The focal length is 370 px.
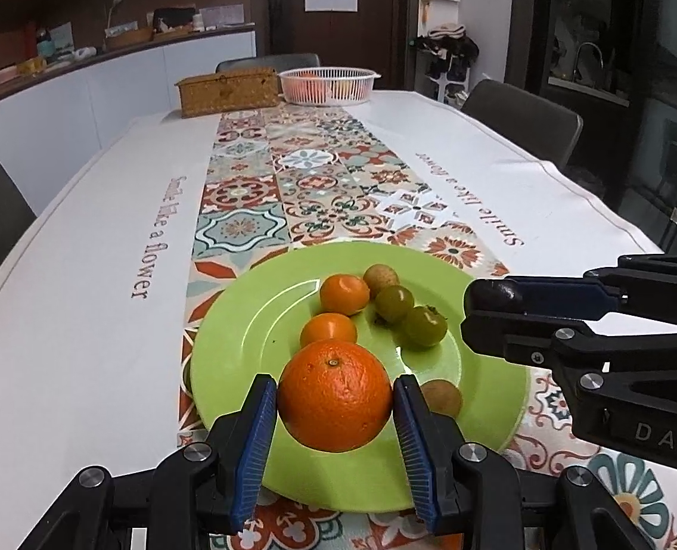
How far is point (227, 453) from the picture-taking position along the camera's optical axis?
7.8 cm

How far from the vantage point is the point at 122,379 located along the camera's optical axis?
21.9 cm

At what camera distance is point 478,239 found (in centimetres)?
36.0

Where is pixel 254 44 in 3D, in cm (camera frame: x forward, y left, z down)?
(151.0, 40.8, -113.6)

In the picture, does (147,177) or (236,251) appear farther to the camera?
(147,177)

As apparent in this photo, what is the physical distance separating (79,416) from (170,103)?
178.9 centimetres

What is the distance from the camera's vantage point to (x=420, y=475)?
3.05 inches

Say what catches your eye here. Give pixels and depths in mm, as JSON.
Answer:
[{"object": "green plate", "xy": [244, 339], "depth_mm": 235}]

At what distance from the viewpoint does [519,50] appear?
1432 millimetres

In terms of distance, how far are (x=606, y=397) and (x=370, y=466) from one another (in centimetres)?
12.9

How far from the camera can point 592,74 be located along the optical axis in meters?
2.025

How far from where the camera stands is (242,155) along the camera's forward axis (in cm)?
55.2

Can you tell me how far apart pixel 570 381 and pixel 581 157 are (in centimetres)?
251.7

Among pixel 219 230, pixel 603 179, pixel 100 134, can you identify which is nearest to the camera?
pixel 219 230

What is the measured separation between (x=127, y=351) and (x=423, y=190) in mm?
378

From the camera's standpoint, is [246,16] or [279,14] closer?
[246,16]

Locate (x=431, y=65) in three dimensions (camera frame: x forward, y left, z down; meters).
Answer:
(1.846, -0.544, -1.226)

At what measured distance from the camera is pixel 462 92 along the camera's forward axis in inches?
73.20
